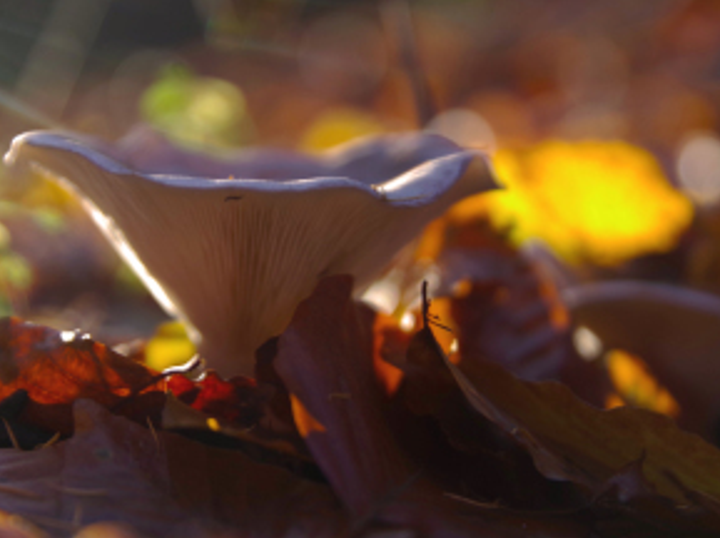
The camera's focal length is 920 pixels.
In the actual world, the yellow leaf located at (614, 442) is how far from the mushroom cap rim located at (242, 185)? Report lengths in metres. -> About 0.069 meters apart.
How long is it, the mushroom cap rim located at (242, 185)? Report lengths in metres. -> I'd put the mushroom cap rim located at (242, 185) at 0.078 meters.
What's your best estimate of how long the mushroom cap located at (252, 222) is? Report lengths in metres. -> 0.086 meters.
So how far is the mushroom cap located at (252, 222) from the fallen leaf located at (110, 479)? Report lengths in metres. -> Looks like 0.051 meters.
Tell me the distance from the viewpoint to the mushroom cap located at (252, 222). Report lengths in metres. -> About 0.157 meters from the camera.
